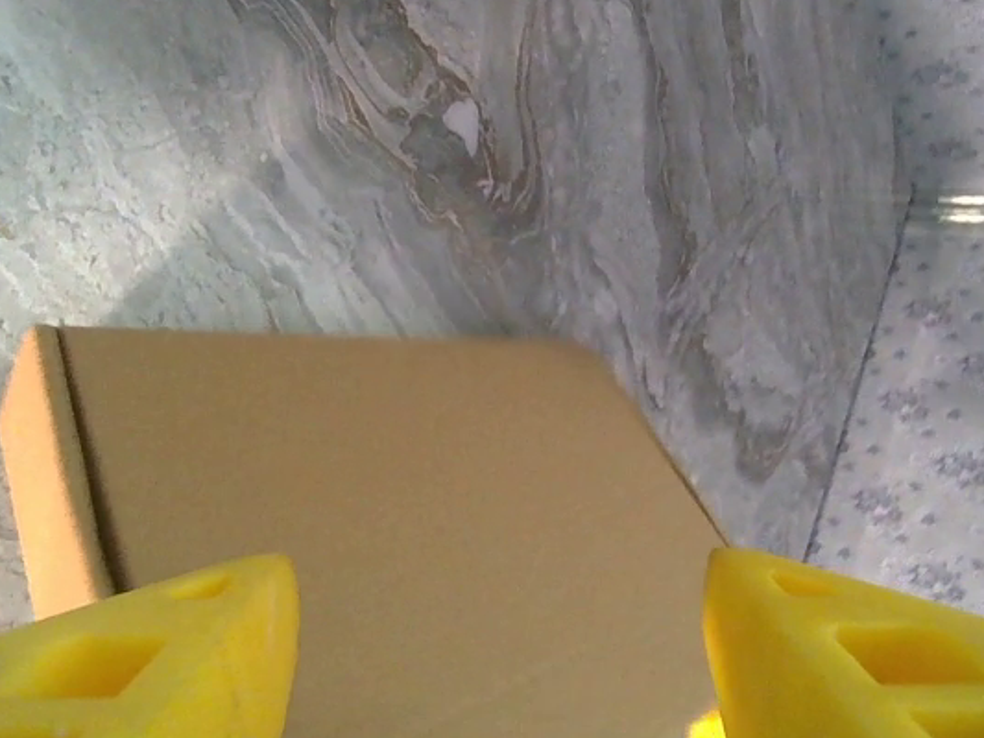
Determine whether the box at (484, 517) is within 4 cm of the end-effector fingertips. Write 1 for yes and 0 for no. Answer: 0
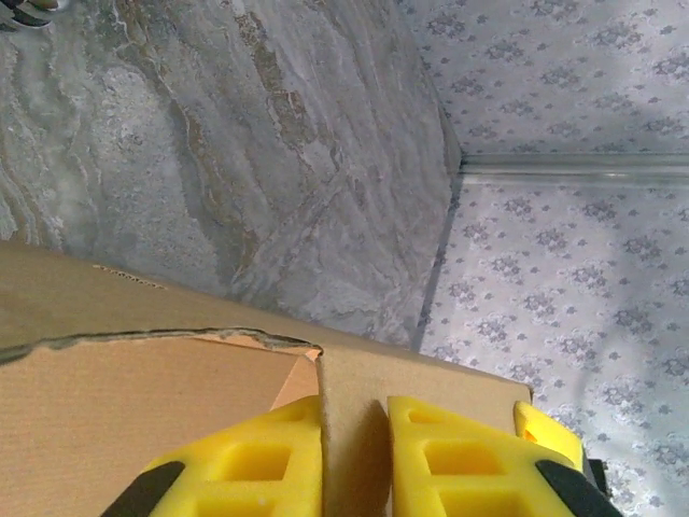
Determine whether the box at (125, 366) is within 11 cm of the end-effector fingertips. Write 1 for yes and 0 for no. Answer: 0
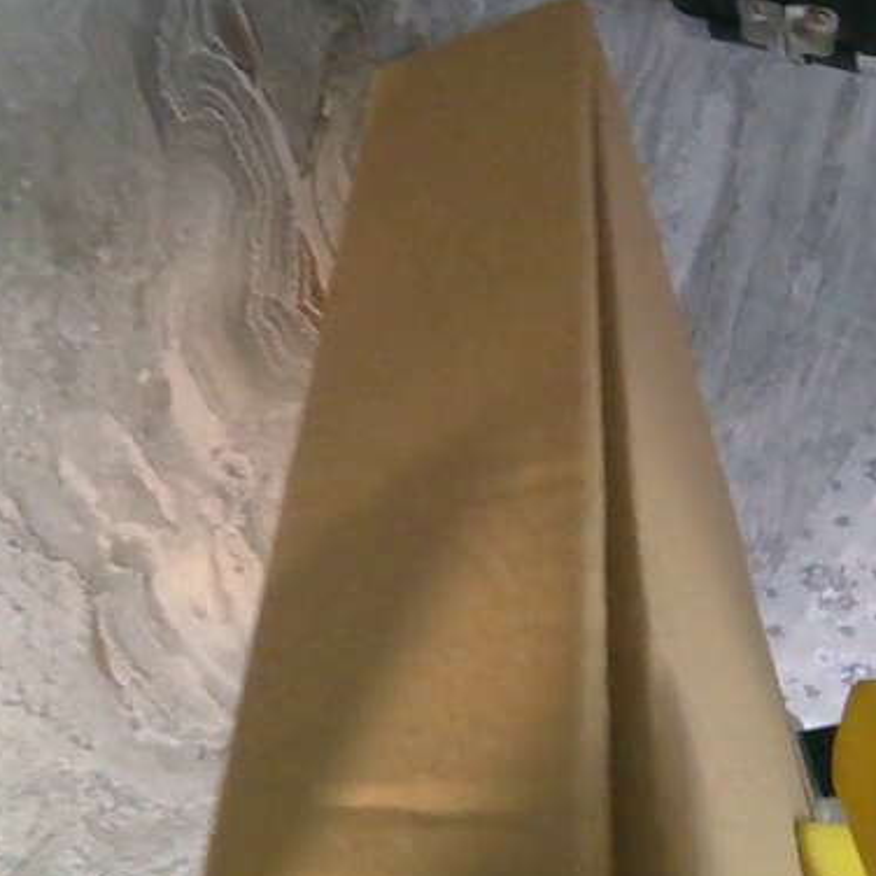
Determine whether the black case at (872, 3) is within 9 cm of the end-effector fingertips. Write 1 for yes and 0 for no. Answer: 0
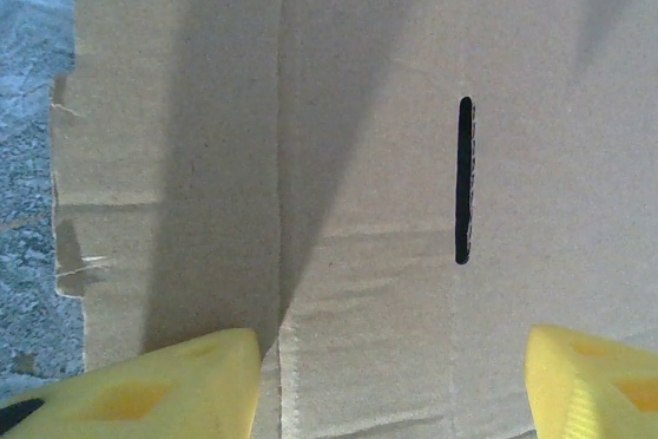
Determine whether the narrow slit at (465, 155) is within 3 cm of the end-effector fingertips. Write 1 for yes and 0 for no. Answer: 0
